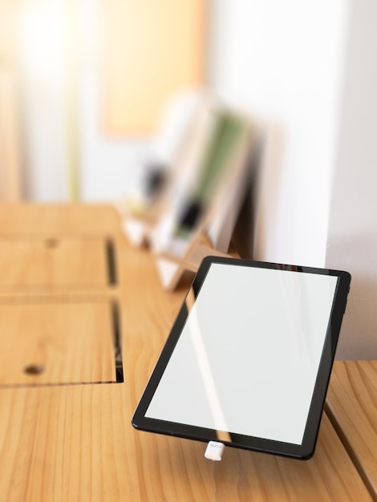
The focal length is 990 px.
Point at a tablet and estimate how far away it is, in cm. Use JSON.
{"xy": [248, 358], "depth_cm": 92.6}
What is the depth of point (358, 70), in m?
0.938
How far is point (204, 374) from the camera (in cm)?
92.2
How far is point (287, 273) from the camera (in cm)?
97.3
